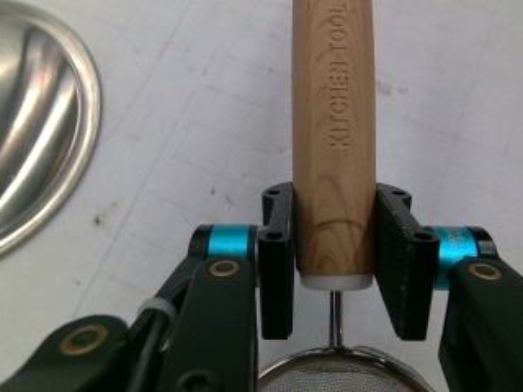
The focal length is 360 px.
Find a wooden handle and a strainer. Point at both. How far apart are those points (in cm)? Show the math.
Wooden handle: at (334, 102), depth ≈ 9.2 cm
Strainer: at (334, 368), depth ≈ 8.8 cm
Difference across the image ≈ 6.7 cm
Depth difference = 9.2 − 8.8 = 0.4 cm
Distance = √(difference across the image² + depth difference²) = √(6.7² + 0.4²) = 6.7 cm
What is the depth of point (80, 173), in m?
0.16
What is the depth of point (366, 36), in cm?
9.3
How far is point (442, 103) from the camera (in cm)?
17.2
